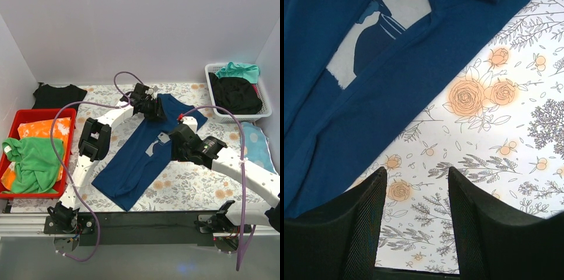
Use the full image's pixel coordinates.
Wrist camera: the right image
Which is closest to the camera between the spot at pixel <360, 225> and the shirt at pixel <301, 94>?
The spot at pixel <360, 225>, it seems.
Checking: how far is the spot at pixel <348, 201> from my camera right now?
It's 89 mm away.
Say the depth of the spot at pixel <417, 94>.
269 mm.
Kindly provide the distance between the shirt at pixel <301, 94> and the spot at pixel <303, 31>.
Straight line: 71 mm.
